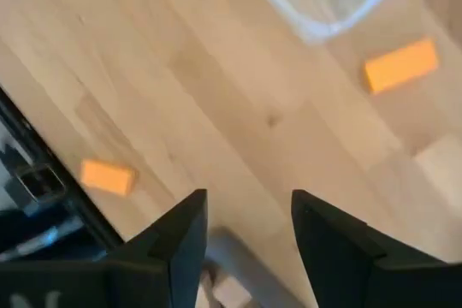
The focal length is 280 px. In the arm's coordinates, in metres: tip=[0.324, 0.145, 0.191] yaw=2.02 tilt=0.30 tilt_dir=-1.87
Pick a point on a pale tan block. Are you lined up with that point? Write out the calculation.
Pale tan block: pixel (451, 167)
Spot straight below the gripper: (277, 140)
Error right in the image ≈ 0.172 m
Error up in the image ≈ -0.023 m
Image right, in the arm's axes = (cos(yaw), sin(yaw)) = (cos(2.02), sin(2.02)) = (-0.434, 0.901)
Image up, in the arm's axes = (-sin(yaw), cos(yaw)) = (-0.901, -0.434)
Move = error right × image right + error up × image up = 0.172 × (-0.434, 0.901) + (-0.023) × (-0.901, -0.434) = (-0.054, 0.165) m
Goal = tip + move = (0.324, 0.145) + (-0.054, 0.165) = (0.270, 0.310) m
Length of the move = √((-0.054)² + 0.165²) = 0.174 m
Lined up (within 0.02 m)? 0.174 ≥ 0.02, so no
